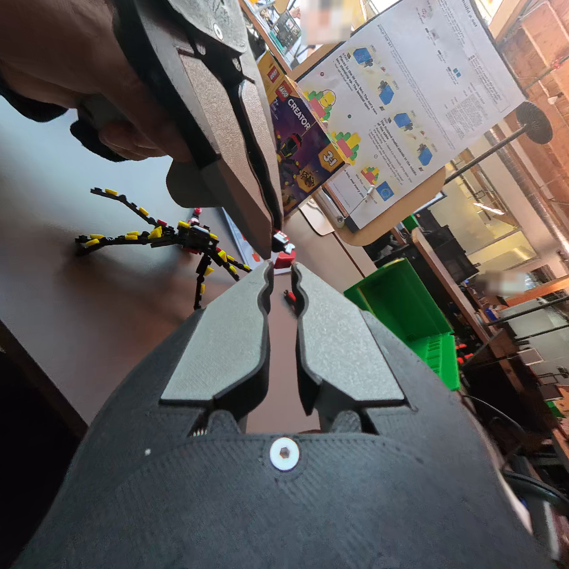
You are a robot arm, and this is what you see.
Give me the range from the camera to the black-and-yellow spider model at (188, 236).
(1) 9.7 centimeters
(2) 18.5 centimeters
2
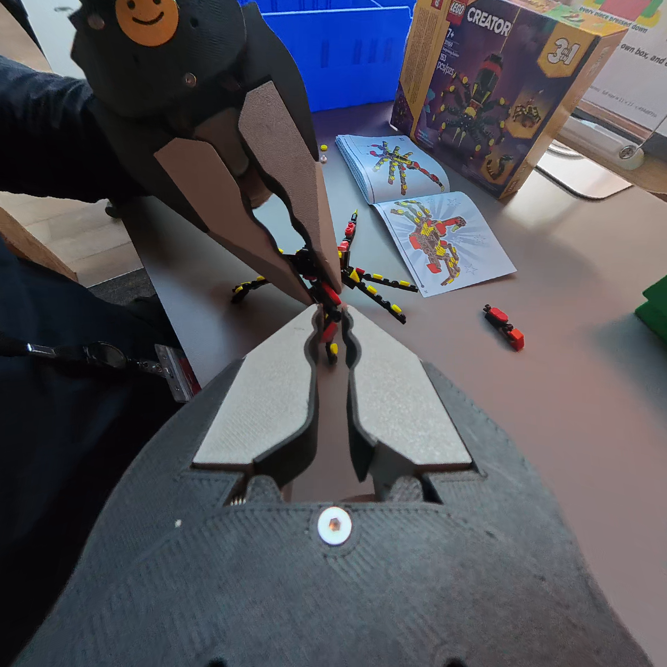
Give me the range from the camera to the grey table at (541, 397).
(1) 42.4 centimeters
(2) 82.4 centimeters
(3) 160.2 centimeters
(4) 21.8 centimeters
4
